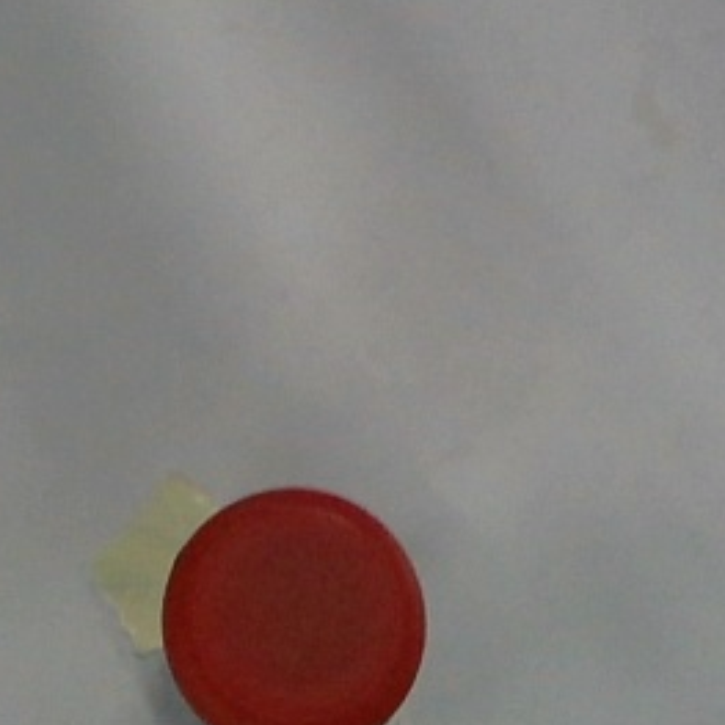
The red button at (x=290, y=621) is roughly 37 millimeters across.
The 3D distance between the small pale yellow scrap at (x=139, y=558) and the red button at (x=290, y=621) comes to 82 millimeters.
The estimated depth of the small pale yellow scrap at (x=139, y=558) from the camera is 231 millimeters.
